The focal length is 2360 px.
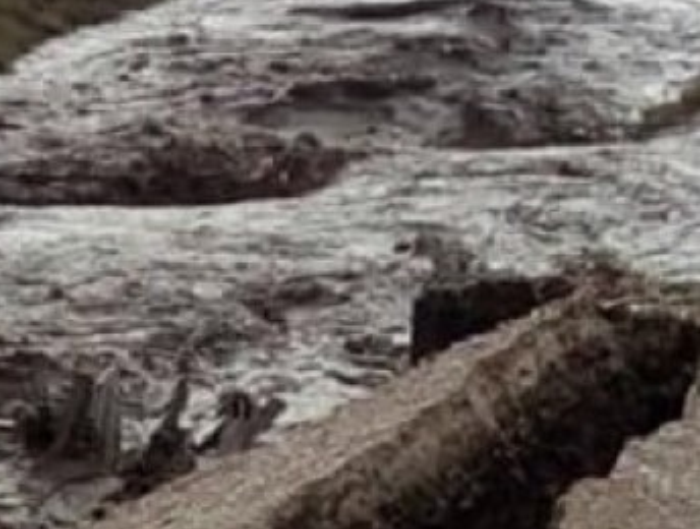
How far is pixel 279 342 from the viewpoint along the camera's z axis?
44.5ft

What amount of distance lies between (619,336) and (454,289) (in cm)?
205

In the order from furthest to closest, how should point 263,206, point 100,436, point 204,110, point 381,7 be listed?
point 381,7, point 204,110, point 263,206, point 100,436

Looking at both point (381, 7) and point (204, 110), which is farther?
point (381, 7)

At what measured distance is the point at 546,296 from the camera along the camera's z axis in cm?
1092

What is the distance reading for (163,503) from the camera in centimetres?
849

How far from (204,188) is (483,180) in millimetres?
2203

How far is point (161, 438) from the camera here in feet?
34.6

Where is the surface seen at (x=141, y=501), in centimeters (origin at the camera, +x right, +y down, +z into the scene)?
(-79, 89, 895)

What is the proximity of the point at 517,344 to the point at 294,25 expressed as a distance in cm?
1950

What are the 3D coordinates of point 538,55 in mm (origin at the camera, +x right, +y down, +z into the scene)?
(2072, -2295, 25975)

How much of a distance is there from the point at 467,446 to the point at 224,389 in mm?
4615

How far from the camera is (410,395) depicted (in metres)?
8.63

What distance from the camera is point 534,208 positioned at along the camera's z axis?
17.3 metres

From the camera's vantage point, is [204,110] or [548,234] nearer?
[548,234]

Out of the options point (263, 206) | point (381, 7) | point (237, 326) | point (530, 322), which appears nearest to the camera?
point (530, 322)

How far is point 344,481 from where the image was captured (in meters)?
7.48

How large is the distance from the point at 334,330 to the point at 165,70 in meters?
11.5

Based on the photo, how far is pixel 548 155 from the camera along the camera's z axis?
19.5 m

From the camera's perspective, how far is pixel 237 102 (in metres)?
22.7

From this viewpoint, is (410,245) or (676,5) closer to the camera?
(410,245)

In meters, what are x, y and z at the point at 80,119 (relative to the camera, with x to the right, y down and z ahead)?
(-2.51, -1.36, 21.96)

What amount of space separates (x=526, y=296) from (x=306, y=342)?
2660mm
